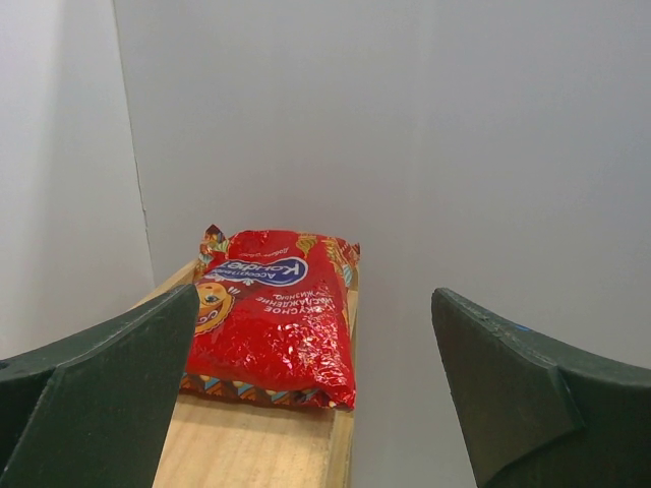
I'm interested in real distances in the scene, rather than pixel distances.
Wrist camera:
| Euclidean distance pixel 631,273 to pixel 355,442 | 489 millimetres |
| pixel 447,390 camera depth | 625 millimetres |
| camera distance difference pixel 376,271 vs pixel 303,257 | 153 millimetres |
| depth of pixel 631,273 | 525 millimetres |
| depth at pixel 355,442 | 681 millimetres |
| depth at pixel 404,68 | 475 millimetres |
| pixel 592,47 observed depth | 445 millimetres |
